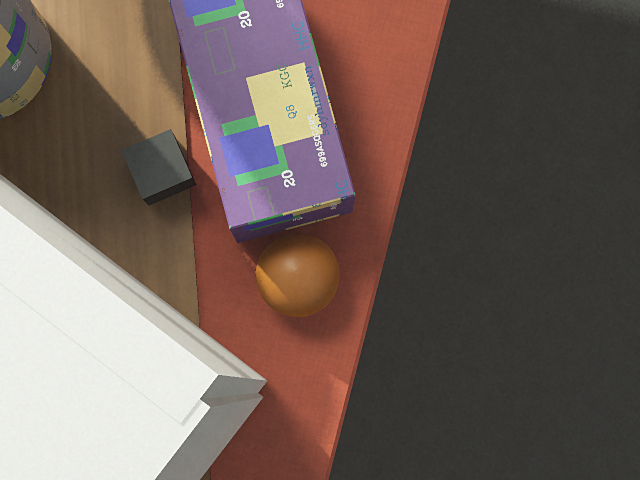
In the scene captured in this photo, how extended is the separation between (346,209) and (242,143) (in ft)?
0.246

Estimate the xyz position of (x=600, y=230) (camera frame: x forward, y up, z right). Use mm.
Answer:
(1648, 11, 318)

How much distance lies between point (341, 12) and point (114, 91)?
0.128 metres

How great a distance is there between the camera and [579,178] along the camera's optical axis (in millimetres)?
1653

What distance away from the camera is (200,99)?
70.0cm

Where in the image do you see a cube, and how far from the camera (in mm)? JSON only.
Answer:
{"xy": [158, 167], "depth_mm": 736}

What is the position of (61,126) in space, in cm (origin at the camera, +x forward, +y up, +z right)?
(76.6, 6.0, -13.6)

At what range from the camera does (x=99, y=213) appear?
0.761 m

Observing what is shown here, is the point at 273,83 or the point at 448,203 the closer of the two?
the point at 273,83

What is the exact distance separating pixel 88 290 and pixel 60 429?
37mm

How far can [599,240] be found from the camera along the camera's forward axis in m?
1.646

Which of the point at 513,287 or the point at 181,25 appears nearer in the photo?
the point at 181,25

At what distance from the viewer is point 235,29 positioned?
0.703 meters

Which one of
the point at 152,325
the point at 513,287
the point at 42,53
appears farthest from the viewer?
the point at 513,287

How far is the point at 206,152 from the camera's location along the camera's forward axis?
0.767m

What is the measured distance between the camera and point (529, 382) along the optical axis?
1630 mm

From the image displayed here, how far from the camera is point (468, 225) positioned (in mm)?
1648
